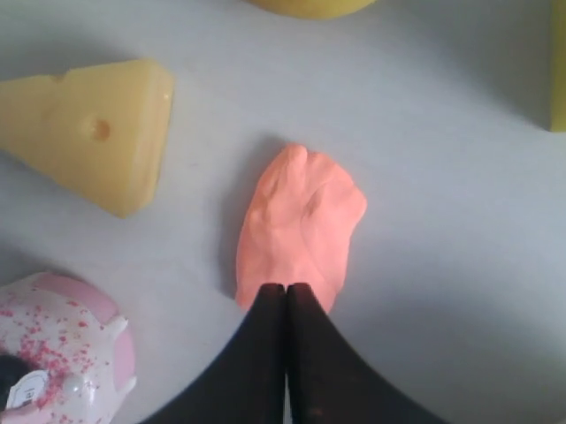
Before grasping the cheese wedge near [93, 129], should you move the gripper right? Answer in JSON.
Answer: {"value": false}
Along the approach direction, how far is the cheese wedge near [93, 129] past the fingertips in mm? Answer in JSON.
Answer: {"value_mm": 48}
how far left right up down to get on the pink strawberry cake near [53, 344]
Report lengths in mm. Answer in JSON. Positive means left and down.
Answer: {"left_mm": 79, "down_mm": 27}
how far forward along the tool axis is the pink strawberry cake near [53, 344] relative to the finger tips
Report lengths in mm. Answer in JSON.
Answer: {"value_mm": 23}
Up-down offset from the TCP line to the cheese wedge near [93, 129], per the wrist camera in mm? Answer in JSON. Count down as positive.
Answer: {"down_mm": -42}
